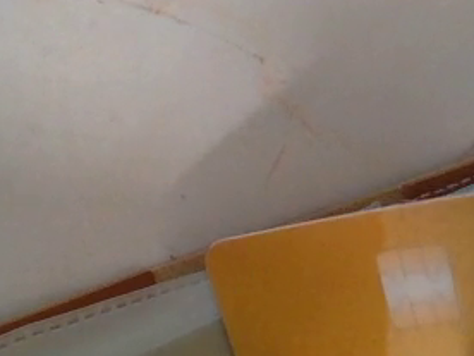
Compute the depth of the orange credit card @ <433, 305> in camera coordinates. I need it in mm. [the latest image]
roughly 83 millimeters
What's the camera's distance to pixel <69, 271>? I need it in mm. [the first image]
roughly 88 millimeters
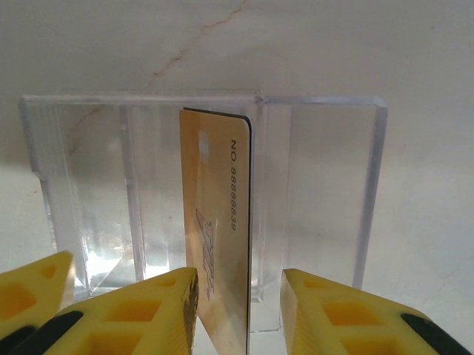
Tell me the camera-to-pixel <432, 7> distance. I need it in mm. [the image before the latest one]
roughly 113 millimeters
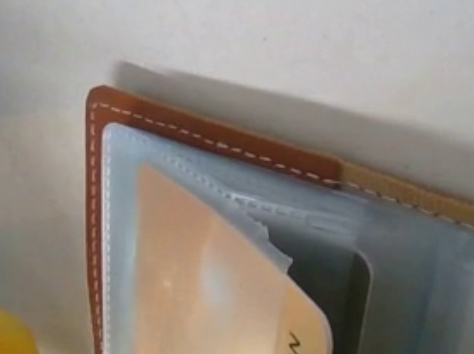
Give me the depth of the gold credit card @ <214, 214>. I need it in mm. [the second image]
roughly 93 millimeters
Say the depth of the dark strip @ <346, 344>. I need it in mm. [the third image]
roughly 100 millimeters
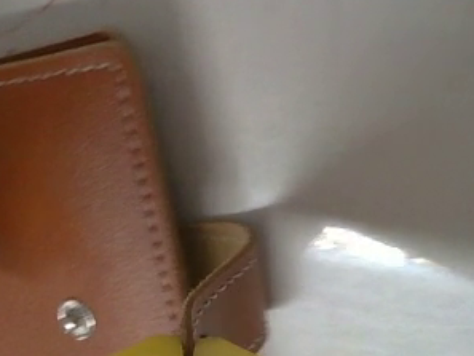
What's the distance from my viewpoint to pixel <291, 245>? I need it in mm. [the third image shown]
roughly 103 millimeters
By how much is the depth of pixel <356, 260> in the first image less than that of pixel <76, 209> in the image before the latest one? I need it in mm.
70 millimeters
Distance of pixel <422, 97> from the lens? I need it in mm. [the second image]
roughly 127 millimeters
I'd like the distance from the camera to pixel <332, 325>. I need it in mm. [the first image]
roughly 86 millimeters
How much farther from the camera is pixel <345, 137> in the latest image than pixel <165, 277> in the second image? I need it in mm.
29 millimeters
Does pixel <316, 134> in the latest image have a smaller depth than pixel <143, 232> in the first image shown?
nope
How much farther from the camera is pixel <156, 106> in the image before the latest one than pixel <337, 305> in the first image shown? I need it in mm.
39 millimeters
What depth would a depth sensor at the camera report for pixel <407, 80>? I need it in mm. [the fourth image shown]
roughly 104 millimeters
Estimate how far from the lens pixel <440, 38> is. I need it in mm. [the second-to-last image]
roughly 84 millimeters
